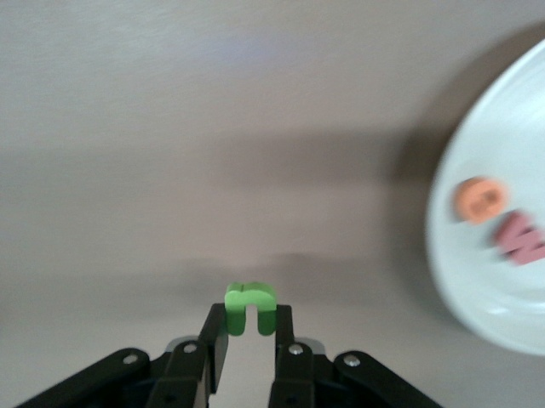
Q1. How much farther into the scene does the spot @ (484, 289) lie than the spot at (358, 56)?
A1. 36 mm

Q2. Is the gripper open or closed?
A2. Partly closed, gripping something

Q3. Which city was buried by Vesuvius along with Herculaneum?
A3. Pompeii

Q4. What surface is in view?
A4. It is a plain, smooth, light greyish-beige surface.

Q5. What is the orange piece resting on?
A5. The orange piece is on the white plate, next to a pinkish-red letter.

